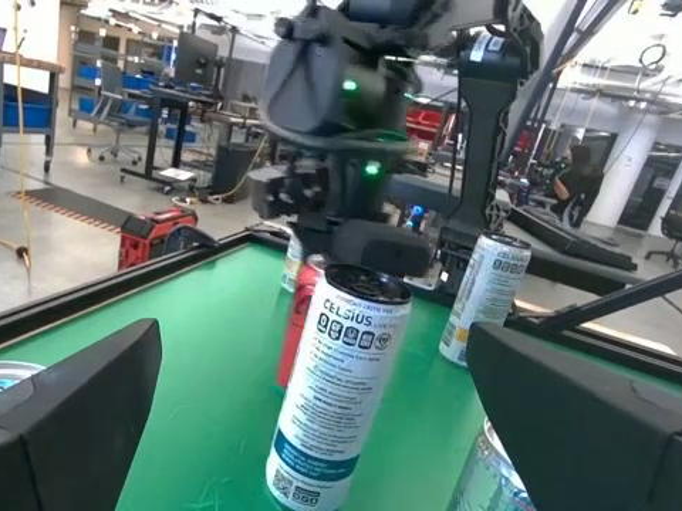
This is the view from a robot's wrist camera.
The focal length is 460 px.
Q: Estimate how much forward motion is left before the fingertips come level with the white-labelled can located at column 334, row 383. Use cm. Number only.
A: 12.1
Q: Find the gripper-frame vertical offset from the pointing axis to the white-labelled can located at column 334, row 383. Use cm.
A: down by 9.7
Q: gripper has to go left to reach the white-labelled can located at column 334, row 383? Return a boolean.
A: False
